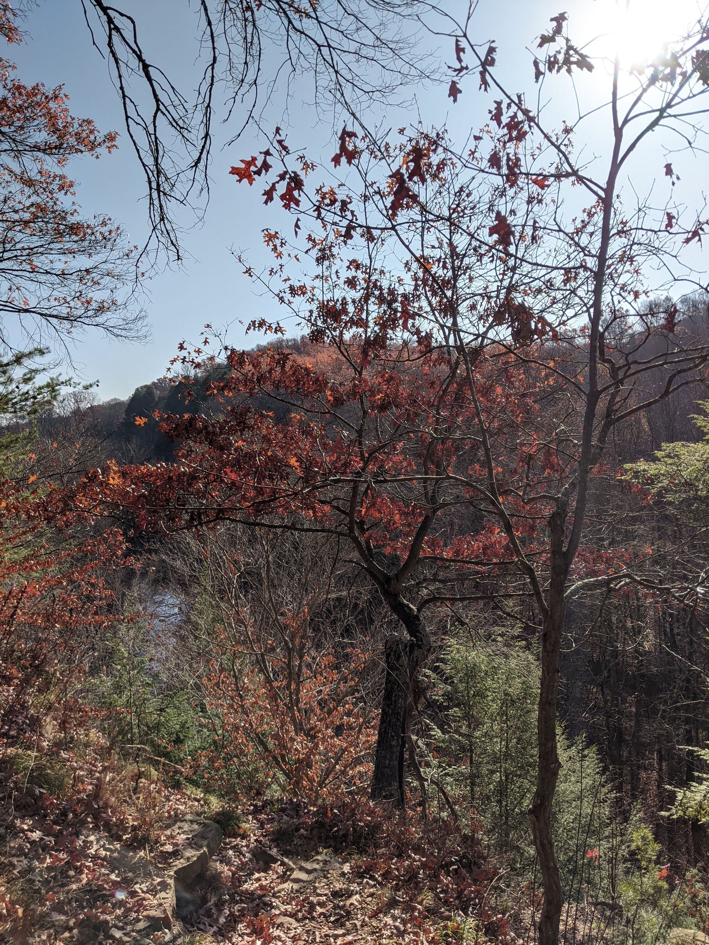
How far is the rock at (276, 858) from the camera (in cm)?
520.7
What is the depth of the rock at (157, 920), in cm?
365.2
